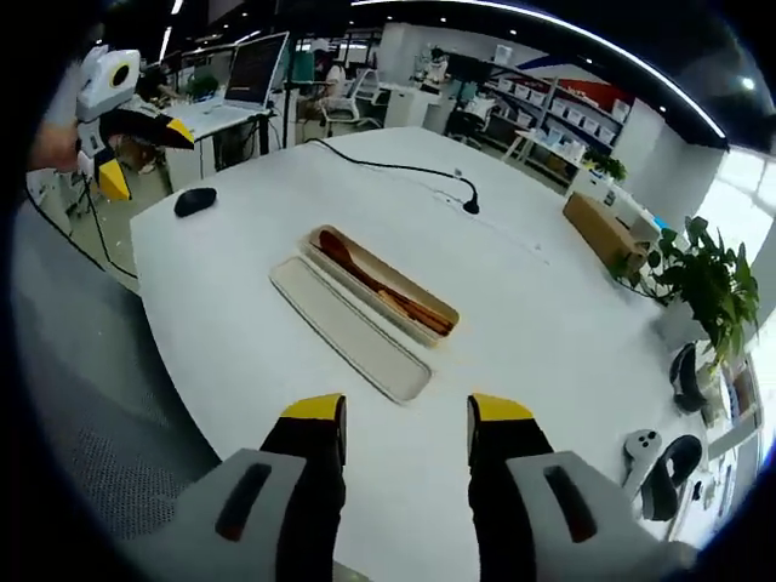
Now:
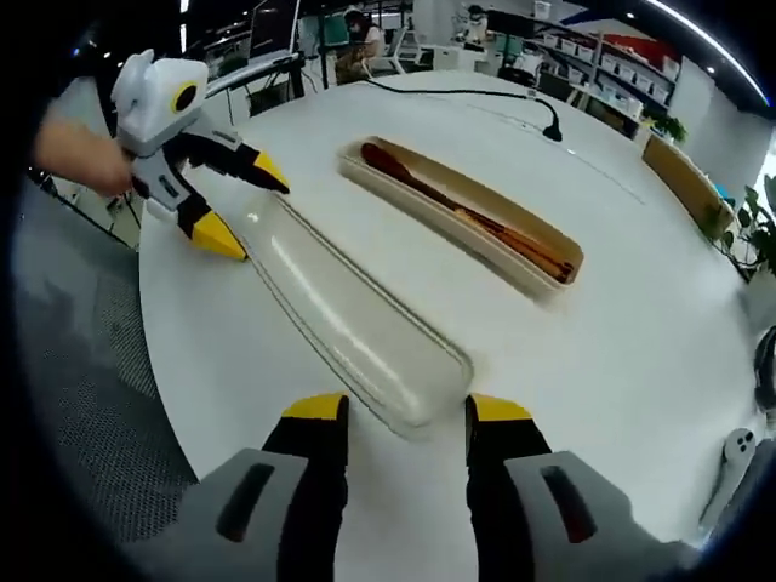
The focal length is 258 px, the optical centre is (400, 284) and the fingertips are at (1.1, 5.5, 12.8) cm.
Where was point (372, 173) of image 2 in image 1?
[325, 260]
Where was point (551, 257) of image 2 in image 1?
[438, 319]
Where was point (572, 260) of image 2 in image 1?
[453, 320]
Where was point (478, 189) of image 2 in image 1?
[396, 275]
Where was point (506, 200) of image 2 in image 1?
[413, 284]
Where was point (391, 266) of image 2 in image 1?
[337, 326]
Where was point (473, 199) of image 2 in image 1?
[393, 280]
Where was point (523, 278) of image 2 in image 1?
[418, 334]
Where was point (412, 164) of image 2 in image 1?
[355, 251]
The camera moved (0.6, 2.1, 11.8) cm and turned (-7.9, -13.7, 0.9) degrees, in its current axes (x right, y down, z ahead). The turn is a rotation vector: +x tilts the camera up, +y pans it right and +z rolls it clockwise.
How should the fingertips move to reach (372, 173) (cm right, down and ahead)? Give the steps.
Match in image 1: (325, 260)
Lens distortion: too large to triangulate
Depth by eye ≈ 21.1 cm
Right of the camera ≈ -2.4 cm
Down from the camera ≈ -9.7 cm
From the fingertips = (right, down, depth) - fingertips = (-2.4, -9.7, 21.1) - (1.1, 5.5, 12.8) = (-3.5, -15.2, 8.3) cm
Between the fingers? no
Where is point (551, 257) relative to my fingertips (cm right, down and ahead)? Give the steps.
Match in image 1: (438, 319)
Lens distortion: too large to triangulate
Depth by eye ≈ 16.5 cm
Right of the camera ≈ 11.1 cm
Down from the camera ≈ -1.9 cm
From the fingertips = (right, down, depth) - fingertips = (11.1, -1.9, 16.5) - (1.1, 5.5, 12.8) = (10.0, -7.4, 3.7) cm
Between the fingers? no
